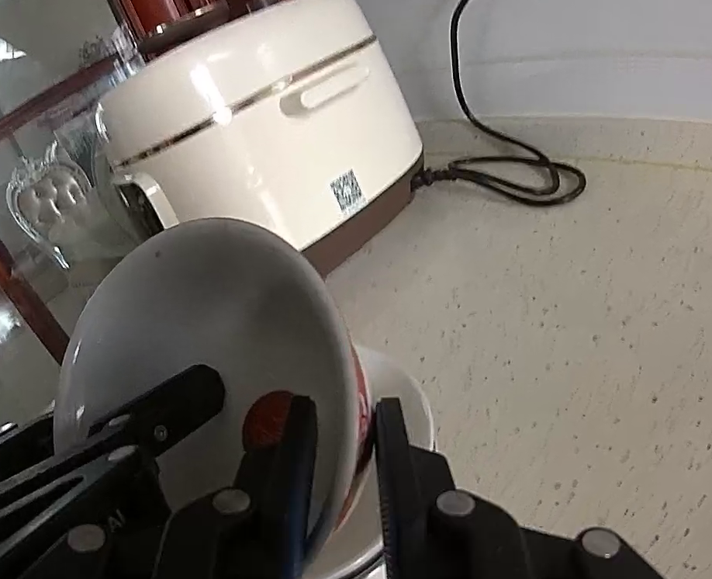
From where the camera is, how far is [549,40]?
0.360 metres

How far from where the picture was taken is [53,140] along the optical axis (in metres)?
0.510

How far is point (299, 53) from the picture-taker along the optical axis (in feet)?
1.033

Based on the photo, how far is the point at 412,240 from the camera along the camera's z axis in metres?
0.393

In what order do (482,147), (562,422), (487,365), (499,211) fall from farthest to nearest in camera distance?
(482,147) → (499,211) → (487,365) → (562,422)

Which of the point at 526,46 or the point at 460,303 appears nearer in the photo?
the point at 460,303

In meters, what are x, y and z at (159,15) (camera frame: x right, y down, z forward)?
(-0.245, -0.346, 0.492)

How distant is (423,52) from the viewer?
1.521 feet

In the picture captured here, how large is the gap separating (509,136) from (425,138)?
0.108m

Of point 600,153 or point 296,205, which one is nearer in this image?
point 296,205

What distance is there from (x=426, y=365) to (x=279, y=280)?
0.524 ft

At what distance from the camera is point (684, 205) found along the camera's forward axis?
29.0cm

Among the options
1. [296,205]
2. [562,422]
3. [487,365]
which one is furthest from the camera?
[296,205]

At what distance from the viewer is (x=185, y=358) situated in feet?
0.489

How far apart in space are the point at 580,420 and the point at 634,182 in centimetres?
23.8

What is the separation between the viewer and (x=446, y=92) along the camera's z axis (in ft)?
1.570

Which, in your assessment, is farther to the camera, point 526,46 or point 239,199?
point 526,46

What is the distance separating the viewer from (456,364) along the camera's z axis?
26.3 cm

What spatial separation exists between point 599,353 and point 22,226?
0.636 metres

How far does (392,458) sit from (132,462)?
52 mm

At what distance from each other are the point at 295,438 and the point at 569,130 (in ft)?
1.338

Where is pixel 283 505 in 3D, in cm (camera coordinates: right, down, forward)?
(-1.2, 3.7, 7.4)

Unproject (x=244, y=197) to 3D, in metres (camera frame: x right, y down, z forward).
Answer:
(-0.078, -0.065, 0.325)
